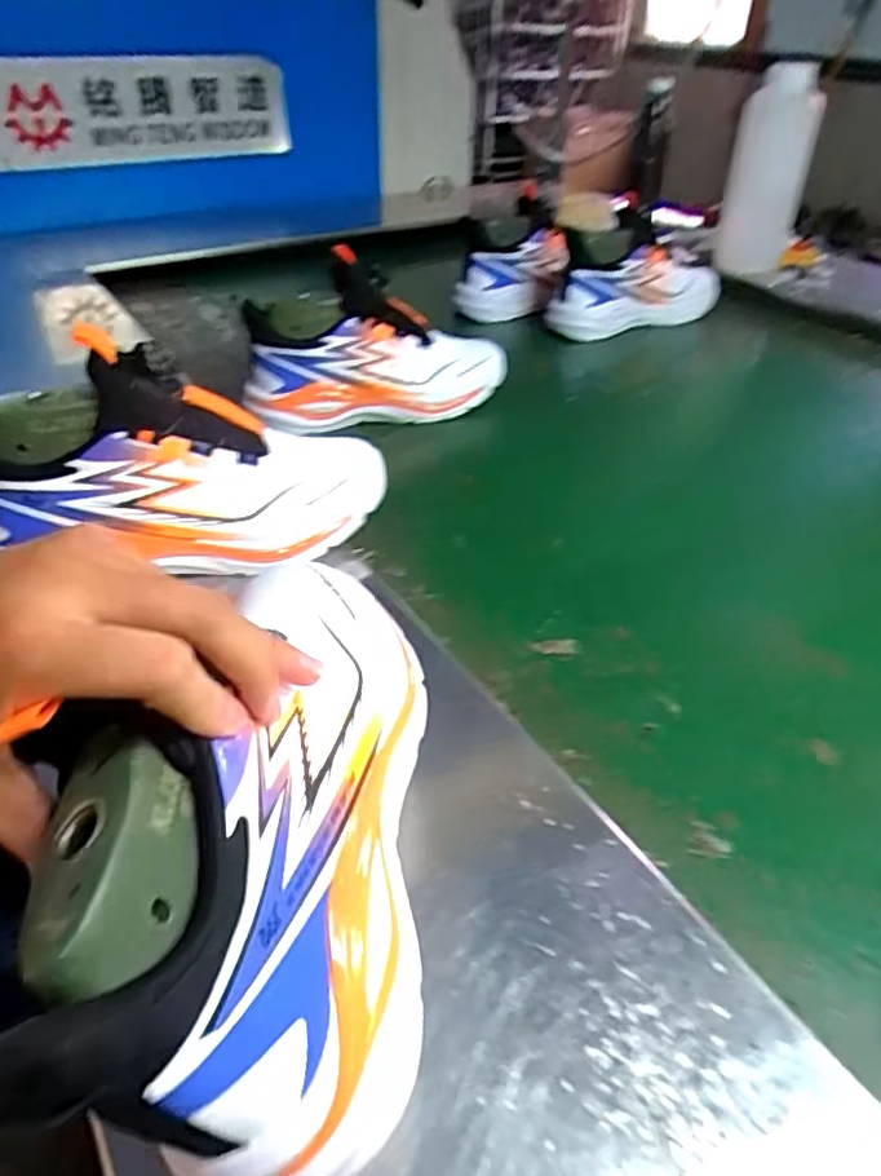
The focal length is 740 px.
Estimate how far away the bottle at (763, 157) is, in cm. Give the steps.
Opposite edges: (796, 62), (739, 277)
True span ≈ 27.6 cm
Apparent span = √((796 - 739)² + (277 - 62)²) = 222 px
Depth = focal length × true span / apparent span = 740 × 27.6 / 222 = 92.0 cm
